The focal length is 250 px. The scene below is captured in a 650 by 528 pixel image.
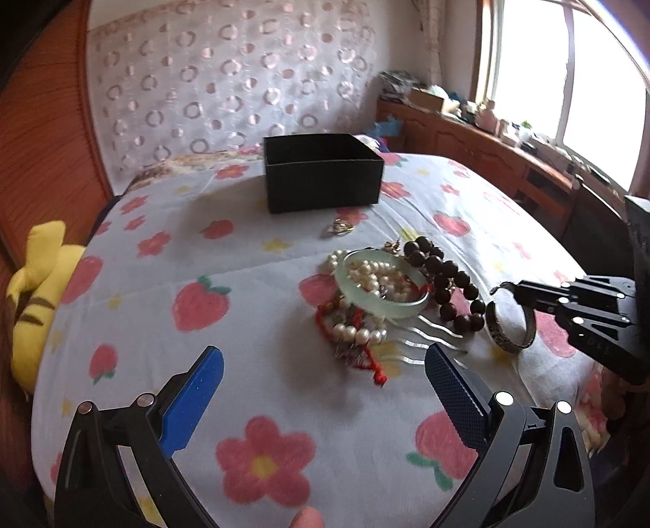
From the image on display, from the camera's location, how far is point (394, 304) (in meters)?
0.152

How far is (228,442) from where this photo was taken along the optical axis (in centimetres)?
10.8

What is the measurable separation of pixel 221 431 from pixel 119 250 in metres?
0.242

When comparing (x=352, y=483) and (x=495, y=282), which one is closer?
(x=352, y=483)

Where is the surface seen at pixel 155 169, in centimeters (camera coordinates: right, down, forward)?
(-86.2, -54.2, 97.3)

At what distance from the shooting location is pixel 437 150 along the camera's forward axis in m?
1.473

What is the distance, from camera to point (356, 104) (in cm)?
180.7

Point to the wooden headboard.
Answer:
(44, 134)

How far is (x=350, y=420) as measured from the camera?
4.82 inches

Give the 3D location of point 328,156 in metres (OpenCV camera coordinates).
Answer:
(0.006, -0.176, 0.337)

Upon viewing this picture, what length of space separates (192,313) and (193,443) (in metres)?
0.096

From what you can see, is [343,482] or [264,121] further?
[264,121]

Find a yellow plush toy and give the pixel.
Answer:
[36,276]

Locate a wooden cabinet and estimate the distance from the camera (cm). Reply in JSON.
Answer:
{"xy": [487, 150], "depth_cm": 108.7}

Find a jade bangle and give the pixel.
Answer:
(345, 280)

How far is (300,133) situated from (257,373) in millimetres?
2183

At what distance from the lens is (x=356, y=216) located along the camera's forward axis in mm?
265

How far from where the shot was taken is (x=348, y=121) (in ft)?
6.244

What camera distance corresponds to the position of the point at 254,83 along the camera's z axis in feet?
4.786

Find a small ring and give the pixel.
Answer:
(341, 227)

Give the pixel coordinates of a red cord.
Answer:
(379, 375)

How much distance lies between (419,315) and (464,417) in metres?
0.111

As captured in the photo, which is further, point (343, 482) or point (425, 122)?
point (425, 122)
